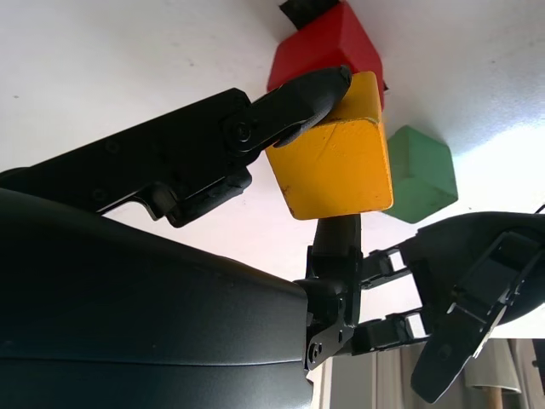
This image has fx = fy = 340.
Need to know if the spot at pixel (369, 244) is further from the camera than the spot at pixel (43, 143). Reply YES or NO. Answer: YES
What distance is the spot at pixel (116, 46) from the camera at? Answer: 23.1 cm
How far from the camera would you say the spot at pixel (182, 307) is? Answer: 6.2 cm
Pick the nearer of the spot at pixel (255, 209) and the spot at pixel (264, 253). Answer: the spot at pixel (255, 209)
